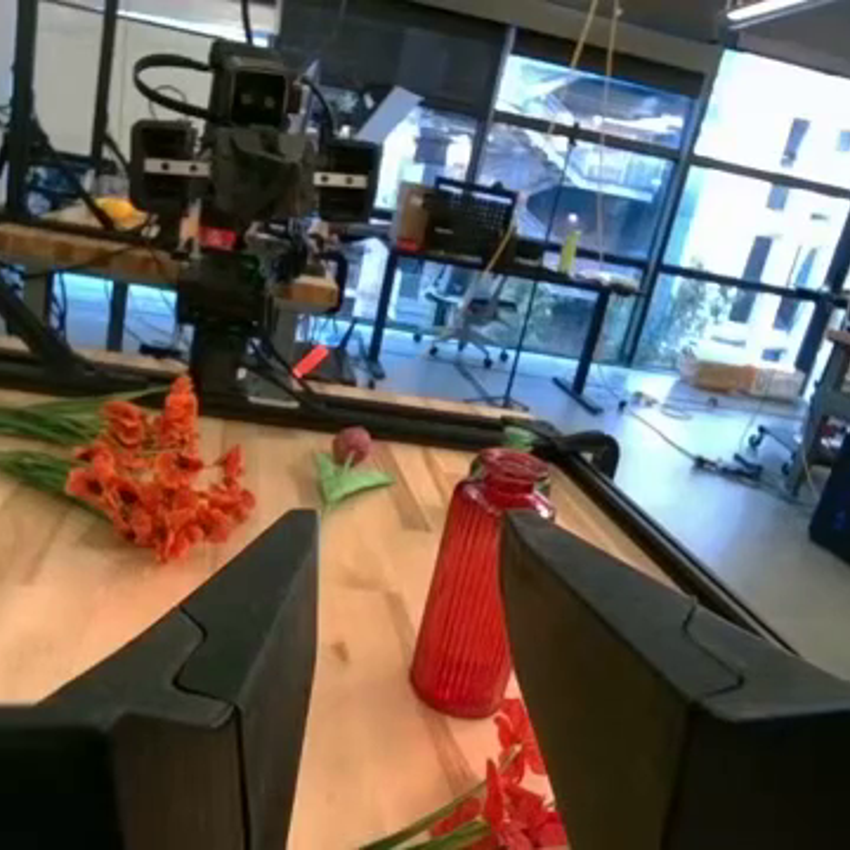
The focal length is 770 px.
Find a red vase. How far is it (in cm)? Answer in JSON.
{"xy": [461, 662], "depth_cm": 38.0}
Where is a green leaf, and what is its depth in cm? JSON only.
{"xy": [345, 482], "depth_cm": 64.1}
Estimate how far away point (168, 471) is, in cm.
51.0
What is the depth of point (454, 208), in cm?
406.0
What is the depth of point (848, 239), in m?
4.512
